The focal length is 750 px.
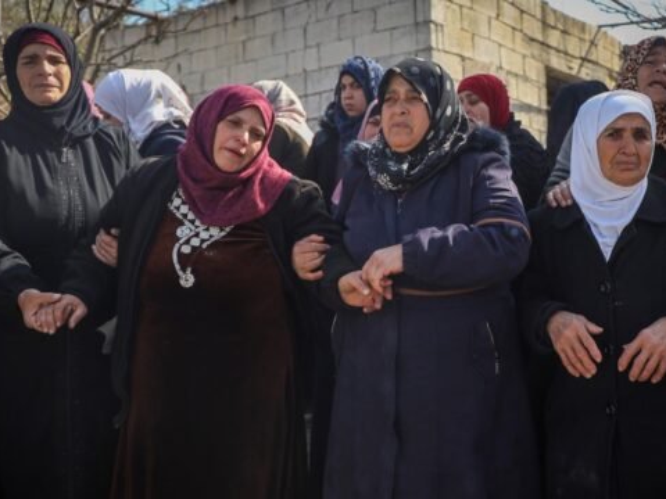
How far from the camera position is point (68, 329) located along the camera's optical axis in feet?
9.21

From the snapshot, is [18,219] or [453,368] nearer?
[453,368]

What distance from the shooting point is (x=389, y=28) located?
7.93m

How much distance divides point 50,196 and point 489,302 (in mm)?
1659

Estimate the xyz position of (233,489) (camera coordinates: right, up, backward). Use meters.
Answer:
(-0.34, -0.83, -2.59)

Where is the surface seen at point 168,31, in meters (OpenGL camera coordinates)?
(-2.25, 2.99, -10.34)

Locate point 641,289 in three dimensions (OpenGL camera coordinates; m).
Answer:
(0.93, -0.12, -2.27)

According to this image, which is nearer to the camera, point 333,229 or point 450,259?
point 450,259

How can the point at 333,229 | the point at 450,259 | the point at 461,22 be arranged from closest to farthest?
the point at 450,259, the point at 333,229, the point at 461,22

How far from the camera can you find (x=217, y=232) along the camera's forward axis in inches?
101

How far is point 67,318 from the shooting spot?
262cm

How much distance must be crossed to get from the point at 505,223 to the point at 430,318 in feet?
1.17

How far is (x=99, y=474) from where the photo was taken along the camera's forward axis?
2854mm

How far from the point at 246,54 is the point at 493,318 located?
25.3 ft

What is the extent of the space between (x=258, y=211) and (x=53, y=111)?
3.20 feet

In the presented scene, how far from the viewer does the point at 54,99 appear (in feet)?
9.62

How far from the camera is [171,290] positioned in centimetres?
258

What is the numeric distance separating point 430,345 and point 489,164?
60 cm

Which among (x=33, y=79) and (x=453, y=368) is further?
(x=33, y=79)

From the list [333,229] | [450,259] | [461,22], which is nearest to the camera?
[450,259]

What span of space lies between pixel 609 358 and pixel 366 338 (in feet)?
2.41

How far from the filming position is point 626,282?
7.48 feet

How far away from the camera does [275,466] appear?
2.63m
